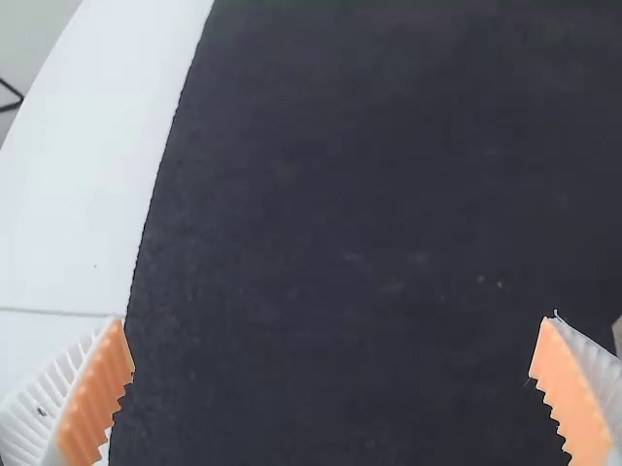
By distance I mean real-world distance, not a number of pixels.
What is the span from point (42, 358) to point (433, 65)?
1.652 ft

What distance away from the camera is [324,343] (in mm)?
396

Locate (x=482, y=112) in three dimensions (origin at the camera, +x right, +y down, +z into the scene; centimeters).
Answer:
(14.9, -13.3, 51.3)

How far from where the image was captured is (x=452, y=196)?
46.0 cm

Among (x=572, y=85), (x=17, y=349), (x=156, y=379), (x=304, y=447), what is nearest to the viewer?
(x=304, y=447)

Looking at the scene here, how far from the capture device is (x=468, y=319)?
1.309ft

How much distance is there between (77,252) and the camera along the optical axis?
1.520 ft

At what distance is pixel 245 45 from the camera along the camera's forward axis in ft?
1.938

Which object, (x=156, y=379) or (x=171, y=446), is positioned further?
(x=156, y=379)

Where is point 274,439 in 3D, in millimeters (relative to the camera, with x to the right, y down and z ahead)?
(-43, 140, 359)

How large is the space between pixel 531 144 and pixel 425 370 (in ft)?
0.830

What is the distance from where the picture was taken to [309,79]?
0.549 meters

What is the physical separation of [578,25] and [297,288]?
1.719 feet

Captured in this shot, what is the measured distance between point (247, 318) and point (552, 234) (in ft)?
0.876

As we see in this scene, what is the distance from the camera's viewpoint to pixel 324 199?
0.464m

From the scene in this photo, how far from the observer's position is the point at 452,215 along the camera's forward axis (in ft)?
1.476

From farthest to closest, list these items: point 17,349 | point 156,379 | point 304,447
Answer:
1. point 17,349
2. point 156,379
3. point 304,447

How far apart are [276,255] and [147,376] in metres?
0.146

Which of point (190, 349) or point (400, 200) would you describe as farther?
point (400, 200)

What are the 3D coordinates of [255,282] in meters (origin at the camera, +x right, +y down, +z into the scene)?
(-0.064, 0.032, 0.425)

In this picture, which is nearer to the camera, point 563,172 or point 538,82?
point 563,172

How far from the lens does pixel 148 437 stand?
0.360 meters

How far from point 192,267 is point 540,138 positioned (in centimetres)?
35.2
